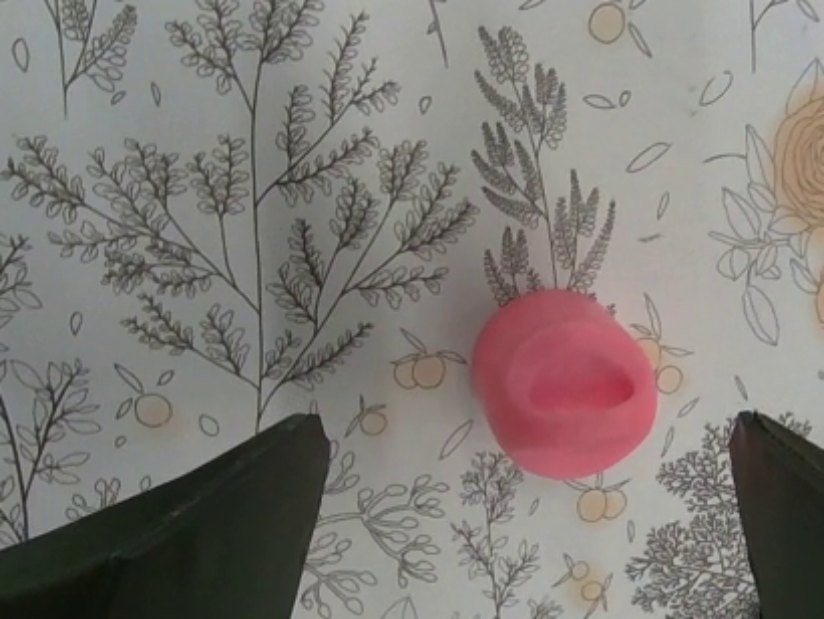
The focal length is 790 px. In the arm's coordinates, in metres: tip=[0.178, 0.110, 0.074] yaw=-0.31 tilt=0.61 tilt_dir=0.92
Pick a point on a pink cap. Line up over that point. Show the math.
Pink cap: pixel (563, 380)
Going straight down, the gripper lands at: (476, 326)
Error right in the picture ≈ 0.017 m
Error up in the picture ≈ -0.007 m
Picture right, in the arm's axes = (cos(yaw), sin(yaw)) = (cos(-0.31), sin(-0.31)) = (0.952, -0.305)
Picture up, in the arm's axes = (-sin(yaw), cos(yaw)) = (0.305, 0.952)
Move = error right * picture right + error up * picture up = 0.017 * (0.952, -0.305) + (-0.007) * (0.305, 0.952) = (0.014, -0.012) m
Goal = tip + move = (0.178, 0.110) + (0.014, -0.012) = (0.192, 0.098) m
Length of the move = sqrt(0.014^2 + (-0.012)^2) = 0.018 m
Already lined up (within 0.02 m)? 0.018 < 0.02, so yes
